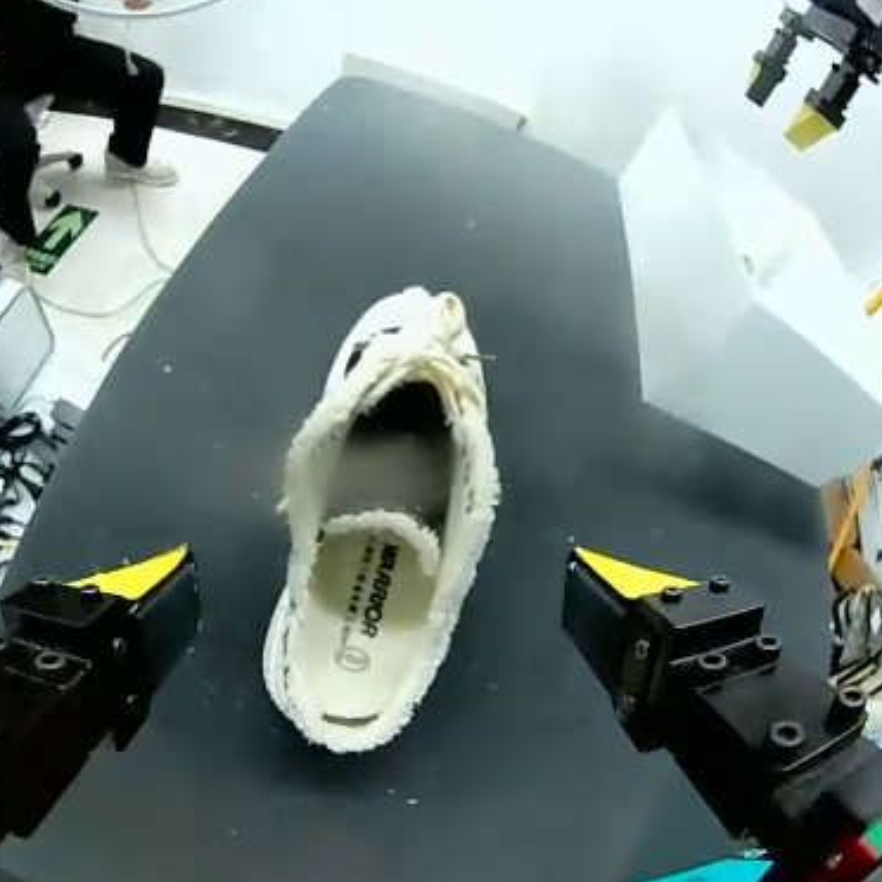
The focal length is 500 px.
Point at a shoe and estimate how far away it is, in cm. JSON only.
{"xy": [392, 484], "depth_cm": 21.9}
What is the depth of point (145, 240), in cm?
128.5
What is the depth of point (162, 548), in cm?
24.0
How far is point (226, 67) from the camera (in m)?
1.435
